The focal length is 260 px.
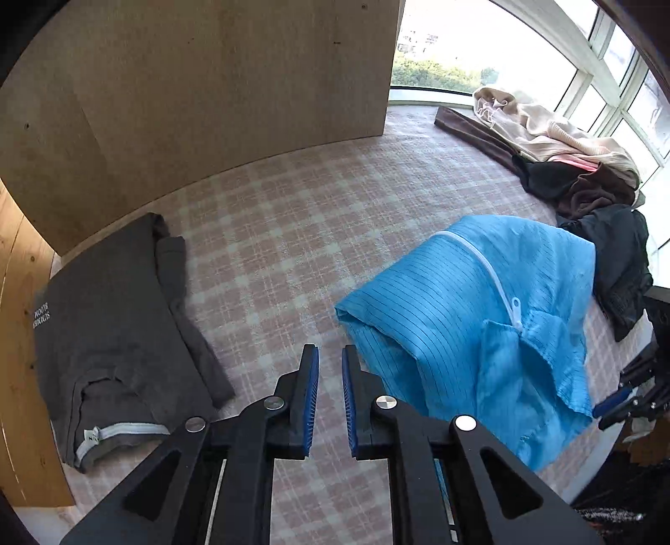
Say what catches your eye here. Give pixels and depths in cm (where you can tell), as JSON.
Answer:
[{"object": "window", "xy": [586, 75]}, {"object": "wooden panel", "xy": [201, 84], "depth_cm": 19.4}, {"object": "checked pink cover", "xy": [285, 234], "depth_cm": 26.6}]

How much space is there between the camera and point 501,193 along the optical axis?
332 mm

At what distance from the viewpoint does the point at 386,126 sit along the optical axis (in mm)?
369

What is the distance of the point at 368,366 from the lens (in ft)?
0.65

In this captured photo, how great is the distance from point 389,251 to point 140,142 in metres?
0.33

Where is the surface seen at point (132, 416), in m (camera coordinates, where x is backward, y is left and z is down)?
(-0.159, 0.181, 0.120)

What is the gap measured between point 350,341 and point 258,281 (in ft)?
0.34

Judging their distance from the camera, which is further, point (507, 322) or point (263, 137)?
point (263, 137)

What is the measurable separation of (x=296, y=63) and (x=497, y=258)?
0.30 m

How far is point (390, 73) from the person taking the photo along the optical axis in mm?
264

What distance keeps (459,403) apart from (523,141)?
56.7 centimetres

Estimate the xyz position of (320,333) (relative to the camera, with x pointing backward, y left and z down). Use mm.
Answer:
(-227, 10, 44)

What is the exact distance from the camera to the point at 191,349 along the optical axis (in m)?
0.20

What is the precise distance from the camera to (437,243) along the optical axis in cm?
22.0

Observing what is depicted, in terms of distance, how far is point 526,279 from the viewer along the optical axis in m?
0.20

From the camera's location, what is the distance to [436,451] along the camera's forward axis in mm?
62

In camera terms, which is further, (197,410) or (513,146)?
(513,146)
